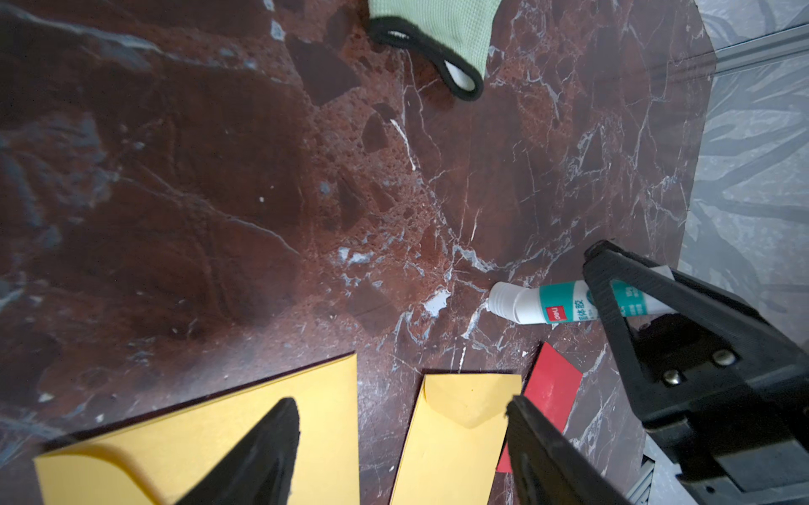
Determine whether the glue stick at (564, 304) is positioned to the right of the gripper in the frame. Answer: Yes
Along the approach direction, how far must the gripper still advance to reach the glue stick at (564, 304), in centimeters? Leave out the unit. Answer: 7.8
